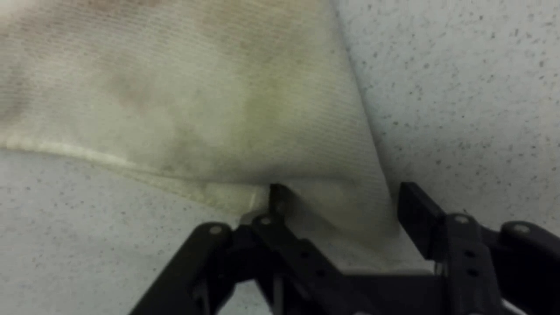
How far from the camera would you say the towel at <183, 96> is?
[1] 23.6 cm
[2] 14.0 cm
2
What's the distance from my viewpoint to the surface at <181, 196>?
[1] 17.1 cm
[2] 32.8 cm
1
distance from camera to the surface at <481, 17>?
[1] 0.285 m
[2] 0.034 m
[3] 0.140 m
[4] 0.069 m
3
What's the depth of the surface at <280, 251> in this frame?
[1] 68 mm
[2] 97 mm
2
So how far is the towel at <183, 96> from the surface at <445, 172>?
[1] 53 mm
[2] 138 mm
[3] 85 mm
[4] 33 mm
2
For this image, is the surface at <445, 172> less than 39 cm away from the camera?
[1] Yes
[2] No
1
